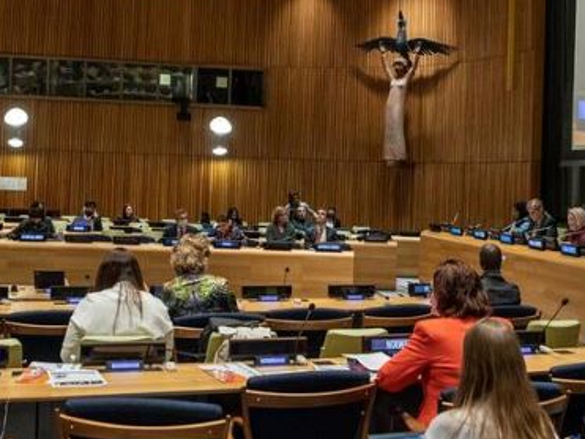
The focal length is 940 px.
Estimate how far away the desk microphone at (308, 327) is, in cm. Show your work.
Edge pixels: (311, 302), (311, 356)
True size across the line of sight ~ 35.4 cm
Size in pixels = 356 - 302 = 54 px
Distance from the camera = focal length * true size / size in pixels = 940 * 35.4 / 54 = 616.2 cm
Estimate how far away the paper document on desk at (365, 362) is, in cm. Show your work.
Edge pixels: (346, 363), (389, 359)
True size across the line of sight ~ 22.1 cm
Size in pixels = sqrt((389 - 346)**2 + (363 - 359)**2) = 43 px
Distance from the camera = focal length * true size / size in pixels = 940 * 22.1 / 43 = 483.1 cm
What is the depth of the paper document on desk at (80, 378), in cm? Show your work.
Edge pixels: (48, 380), (104, 378)
True size across the line of sight ~ 25.6 cm
Size in pixels = sqrt((104 - 48)**2 + (380 - 378)**2) = 56 px
Distance from the camera = focal length * true size / size in pixels = 940 * 25.6 / 56 = 429.7 cm
